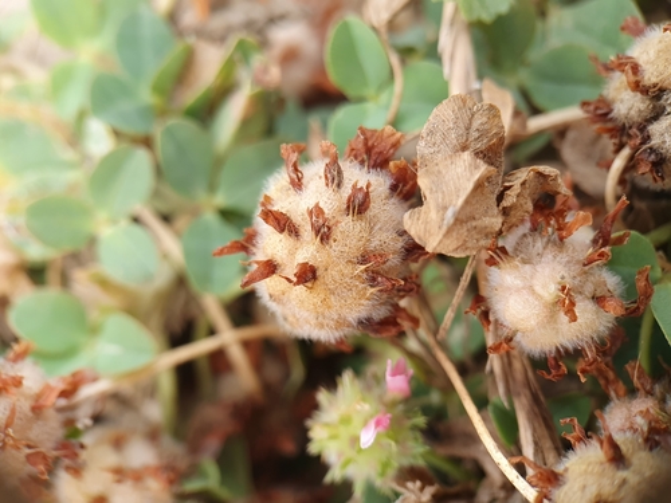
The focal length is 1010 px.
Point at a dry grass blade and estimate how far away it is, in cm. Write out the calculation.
Pixel: (204, 302)
Edge pixels: (146, 208), (262, 395)
Size in the image = sqrt((262 - 146)**2 + (395 - 208)**2) = 220 px
True size ~ 1.8 cm
Depth = focal length * true size / size in the image = 1010 * 1.8 / 220 = 8.3 cm
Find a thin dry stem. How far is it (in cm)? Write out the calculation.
Pixel: (175, 360)
Edge pixels: (59, 405), (274, 325)
Size in the image = sqrt((274 - 59)**2 + (405 - 325)**2) = 229 px
True size ~ 1.9 cm
Depth = focal length * true size / size in the image = 1010 * 1.9 / 229 = 8.4 cm
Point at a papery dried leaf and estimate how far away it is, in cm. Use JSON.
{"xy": [459, 177], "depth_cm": 5.9}
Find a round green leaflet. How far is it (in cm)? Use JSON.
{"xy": [50, 321], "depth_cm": 8.3}
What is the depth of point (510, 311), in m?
0.062
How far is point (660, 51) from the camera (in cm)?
6.3
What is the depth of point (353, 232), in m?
0.062
